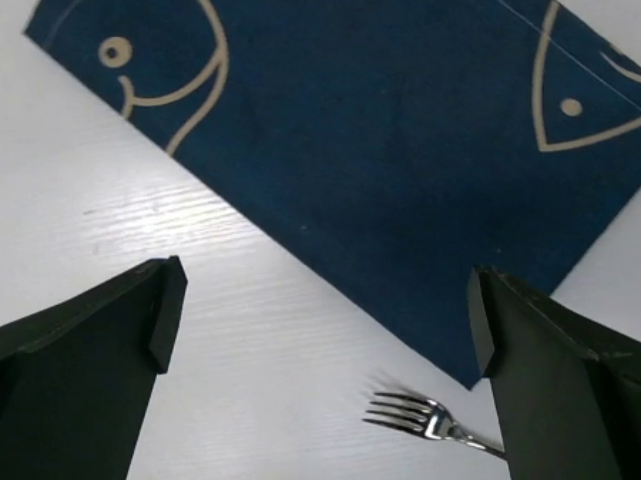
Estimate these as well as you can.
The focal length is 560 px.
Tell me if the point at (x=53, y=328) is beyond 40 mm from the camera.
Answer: yes
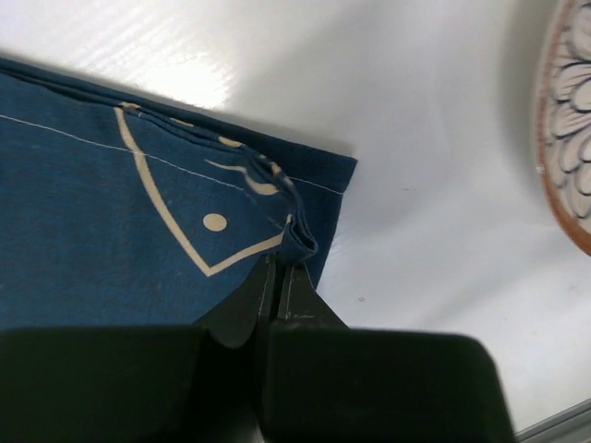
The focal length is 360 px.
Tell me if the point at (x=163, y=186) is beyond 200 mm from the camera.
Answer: no
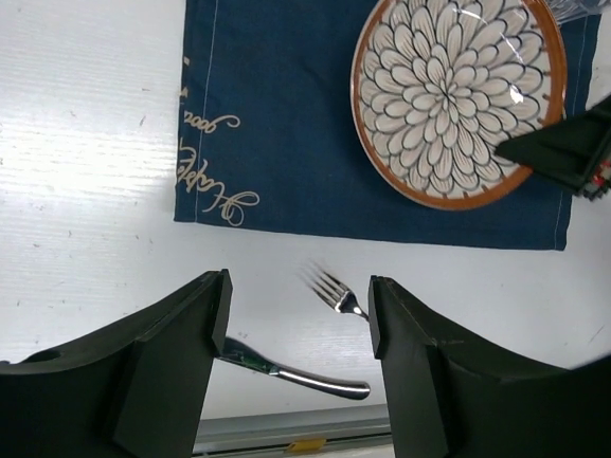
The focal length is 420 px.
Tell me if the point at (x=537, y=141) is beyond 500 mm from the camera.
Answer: no
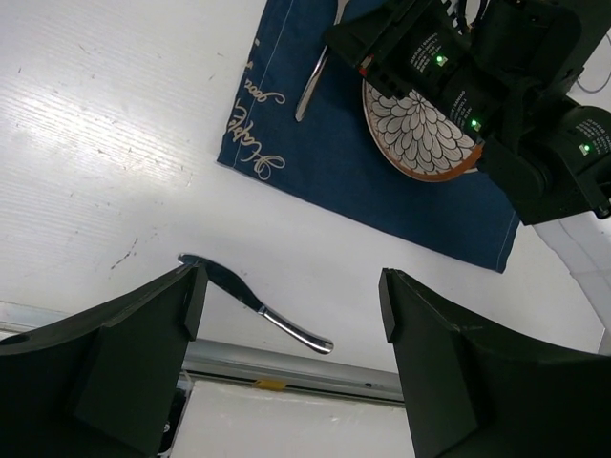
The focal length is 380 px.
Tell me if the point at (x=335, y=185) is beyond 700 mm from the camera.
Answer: no
